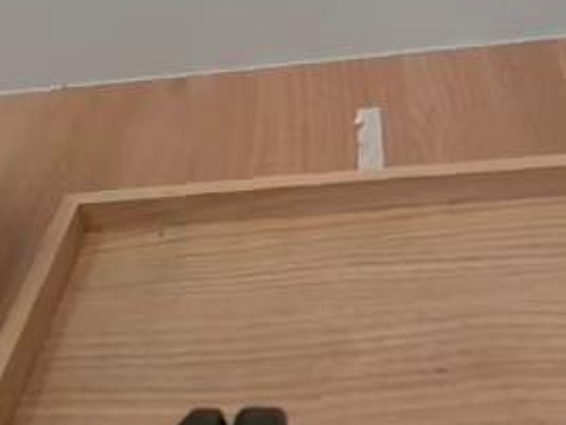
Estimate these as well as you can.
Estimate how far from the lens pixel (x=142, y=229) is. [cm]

It's about 35.3cm away.

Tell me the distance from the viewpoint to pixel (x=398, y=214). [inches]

Roughly 13.1in.

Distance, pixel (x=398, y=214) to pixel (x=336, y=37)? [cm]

About 16.7cm.

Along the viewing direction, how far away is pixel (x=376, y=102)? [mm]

That's 429mm.

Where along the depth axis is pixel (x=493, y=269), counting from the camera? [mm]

The depth is 300mm.

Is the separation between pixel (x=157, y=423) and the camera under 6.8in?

No

